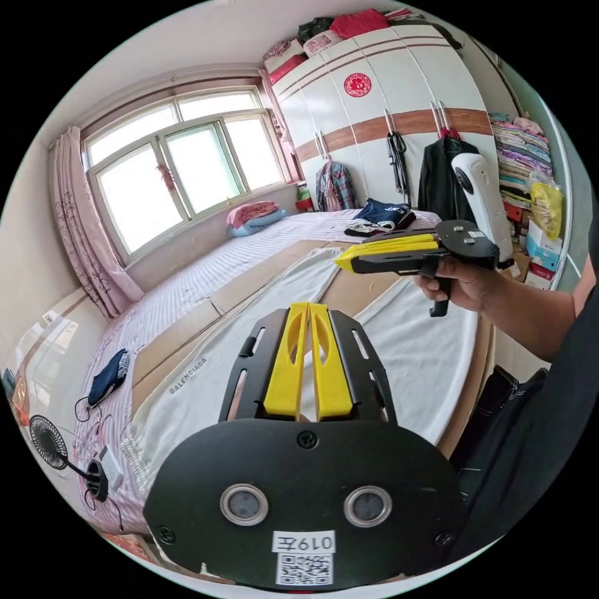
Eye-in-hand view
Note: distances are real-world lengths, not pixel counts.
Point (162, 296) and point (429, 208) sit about 10.1 ft from each other.
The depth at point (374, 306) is 1.7 ft.
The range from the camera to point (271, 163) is 9.2 ft.
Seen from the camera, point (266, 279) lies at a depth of 2.9 ft.
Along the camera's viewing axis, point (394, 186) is 5.8 ft out.
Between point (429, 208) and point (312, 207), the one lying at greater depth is point (312, 207).
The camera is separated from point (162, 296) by 5.0 ft.
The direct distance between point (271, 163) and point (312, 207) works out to 4.3 ft.
